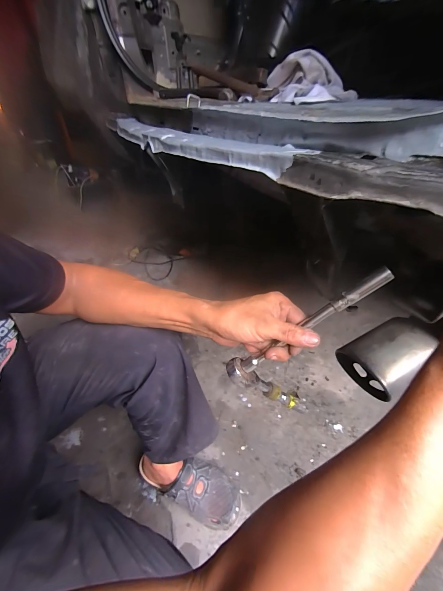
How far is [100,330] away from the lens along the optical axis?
0.386 meters

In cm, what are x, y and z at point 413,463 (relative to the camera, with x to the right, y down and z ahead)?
(11.9, 10.3, 15.7)

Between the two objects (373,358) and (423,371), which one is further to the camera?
(373,358)

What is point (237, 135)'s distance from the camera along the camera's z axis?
385mm

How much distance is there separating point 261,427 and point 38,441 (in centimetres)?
53.5

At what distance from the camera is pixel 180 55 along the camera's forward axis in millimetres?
987

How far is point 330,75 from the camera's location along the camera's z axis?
510 mm

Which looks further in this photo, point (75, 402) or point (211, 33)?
point (211, 33)

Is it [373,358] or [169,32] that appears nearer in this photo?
[373,358]

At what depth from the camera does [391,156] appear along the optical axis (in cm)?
25.7

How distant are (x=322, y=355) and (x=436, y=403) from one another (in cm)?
80.1

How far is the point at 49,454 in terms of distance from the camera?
44.1 centimetres

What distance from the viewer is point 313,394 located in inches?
31.44

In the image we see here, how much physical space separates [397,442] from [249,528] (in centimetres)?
12.9

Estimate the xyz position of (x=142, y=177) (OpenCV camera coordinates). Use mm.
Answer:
(-669, -997, 2154)

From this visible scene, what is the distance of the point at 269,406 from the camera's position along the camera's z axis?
77.4cm

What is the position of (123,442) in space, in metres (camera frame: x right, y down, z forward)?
(-0.284, 0.427, 0.741)

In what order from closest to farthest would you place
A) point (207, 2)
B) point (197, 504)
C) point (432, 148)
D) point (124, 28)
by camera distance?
point (432, 148) → point (197, 504) → point (124, 28) → point (207, 2)

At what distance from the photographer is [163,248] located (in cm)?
151.3

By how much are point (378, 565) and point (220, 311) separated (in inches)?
8.98

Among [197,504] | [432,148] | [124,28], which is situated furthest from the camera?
[124,28]

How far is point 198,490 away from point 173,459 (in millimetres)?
101

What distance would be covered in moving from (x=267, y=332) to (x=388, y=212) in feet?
0.633
